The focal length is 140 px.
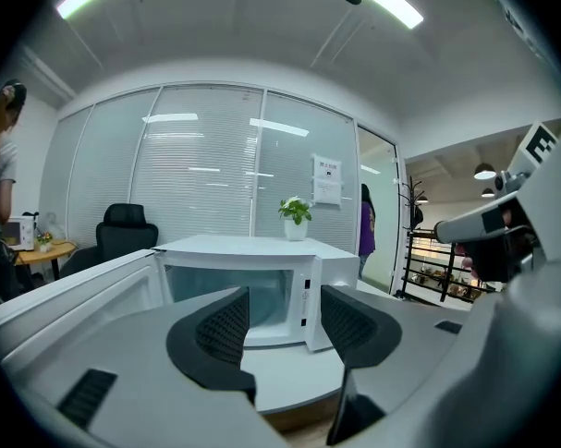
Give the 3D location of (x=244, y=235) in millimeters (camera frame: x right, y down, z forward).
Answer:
(-304, 95, 1162)

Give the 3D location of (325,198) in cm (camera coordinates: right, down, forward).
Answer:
(45.4, -25.9, 134.9)

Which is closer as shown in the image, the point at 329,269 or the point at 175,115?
the point at 329,269

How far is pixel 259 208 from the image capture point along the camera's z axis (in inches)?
46.71

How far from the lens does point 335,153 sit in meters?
1.371

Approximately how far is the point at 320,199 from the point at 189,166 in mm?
1228

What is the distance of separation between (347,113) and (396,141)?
1120 mm

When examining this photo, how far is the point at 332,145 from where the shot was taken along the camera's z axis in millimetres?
1356

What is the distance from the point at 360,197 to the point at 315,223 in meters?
0.675

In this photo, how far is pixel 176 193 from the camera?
1001mm

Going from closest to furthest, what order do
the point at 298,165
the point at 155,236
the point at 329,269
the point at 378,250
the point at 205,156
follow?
the point at 329,269 → the point at 155,236 → the point at 205,156 → the point at 298,165 → the point at 378,250

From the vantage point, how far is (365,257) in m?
1.589

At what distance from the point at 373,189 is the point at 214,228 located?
1916 mm

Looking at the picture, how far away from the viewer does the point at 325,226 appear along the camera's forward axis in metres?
1.366

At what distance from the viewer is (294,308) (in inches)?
12.13

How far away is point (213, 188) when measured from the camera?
1.079m
